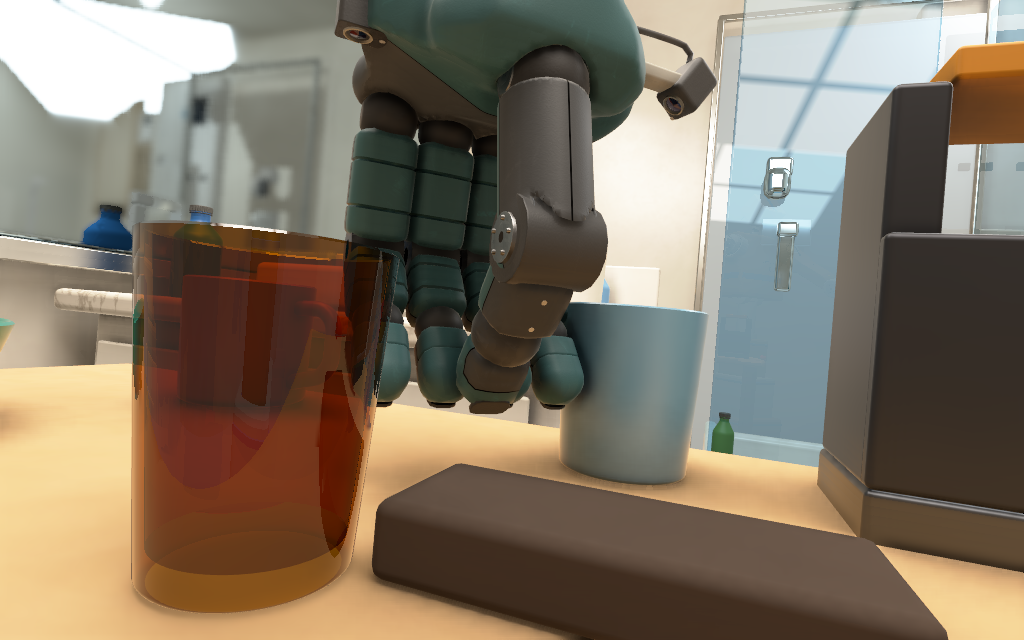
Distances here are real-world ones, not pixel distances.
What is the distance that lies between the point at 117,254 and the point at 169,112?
334 mm

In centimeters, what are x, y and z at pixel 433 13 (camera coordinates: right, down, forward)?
(-2.7, -10.6, 18.8)

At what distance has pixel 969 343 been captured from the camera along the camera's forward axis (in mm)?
199

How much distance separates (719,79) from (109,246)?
232.0 centimetres

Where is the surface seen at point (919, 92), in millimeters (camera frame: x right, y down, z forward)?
(158, -88, 211)

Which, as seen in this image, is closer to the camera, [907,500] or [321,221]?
[907,500]

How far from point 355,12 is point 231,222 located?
1.31 m

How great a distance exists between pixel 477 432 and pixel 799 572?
0.24m

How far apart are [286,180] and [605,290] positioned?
3.050ft

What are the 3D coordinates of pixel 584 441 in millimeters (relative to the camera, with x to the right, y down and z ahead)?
(36, 60, 266)

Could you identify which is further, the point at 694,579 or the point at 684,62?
the point at 684,62

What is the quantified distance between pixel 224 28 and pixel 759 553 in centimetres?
156.4

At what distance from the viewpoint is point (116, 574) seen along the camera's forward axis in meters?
0.14

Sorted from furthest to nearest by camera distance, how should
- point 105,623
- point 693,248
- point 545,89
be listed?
point 693,248 > point 545,89 > point 105,623

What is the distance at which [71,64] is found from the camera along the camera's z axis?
99.3 cm

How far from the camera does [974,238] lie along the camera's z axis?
0.20 metres

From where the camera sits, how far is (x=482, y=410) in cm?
22.8

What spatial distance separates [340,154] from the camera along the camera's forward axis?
171.5 centimetres

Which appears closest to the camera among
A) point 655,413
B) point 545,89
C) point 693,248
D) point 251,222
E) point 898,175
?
point 545,89

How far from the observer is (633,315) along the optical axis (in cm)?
25.4

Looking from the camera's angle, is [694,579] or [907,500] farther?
[907,500]

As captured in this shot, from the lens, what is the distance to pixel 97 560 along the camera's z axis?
0.14 metres

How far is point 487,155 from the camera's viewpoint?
0.27 m
